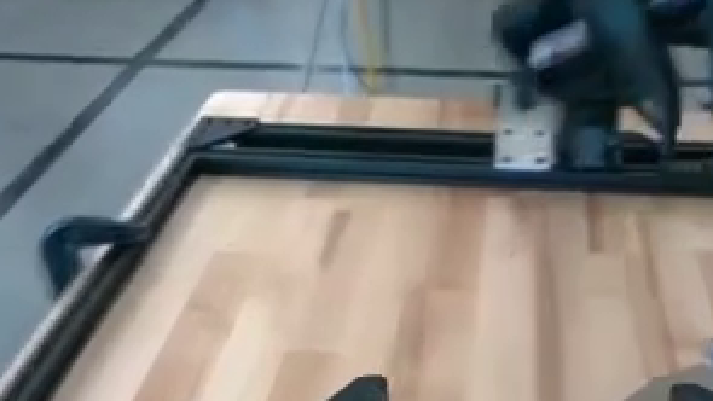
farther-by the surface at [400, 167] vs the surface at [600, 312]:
17.2 centimetres
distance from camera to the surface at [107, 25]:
361.0 centimetres
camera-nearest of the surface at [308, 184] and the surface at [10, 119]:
the surface at [308, 184]
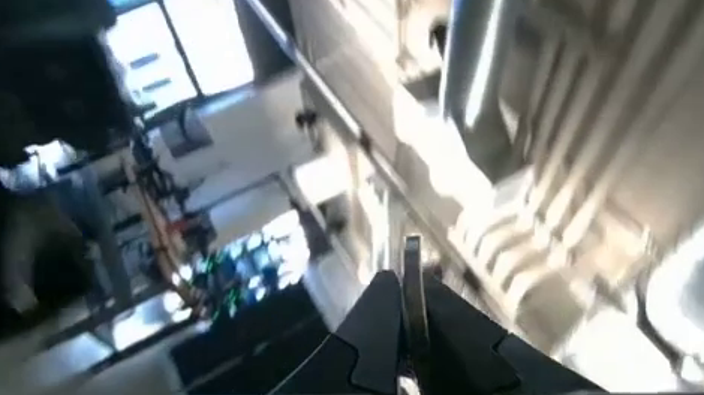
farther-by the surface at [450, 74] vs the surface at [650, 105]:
54.9 centimetres
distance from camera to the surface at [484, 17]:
248.0 centimetres
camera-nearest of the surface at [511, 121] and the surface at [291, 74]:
the surface at [511, 121]
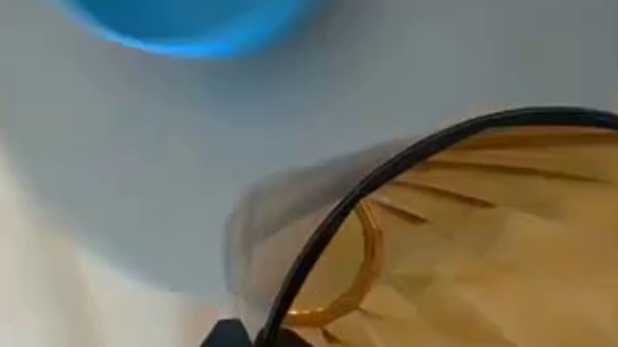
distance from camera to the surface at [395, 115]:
34.4 centimetres
